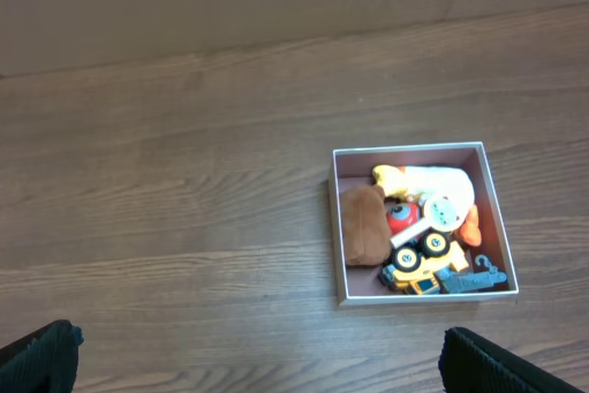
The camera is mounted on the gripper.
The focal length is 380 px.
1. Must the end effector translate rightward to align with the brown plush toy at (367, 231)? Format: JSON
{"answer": true}
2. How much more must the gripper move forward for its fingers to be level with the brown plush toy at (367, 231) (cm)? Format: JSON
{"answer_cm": 33.1}
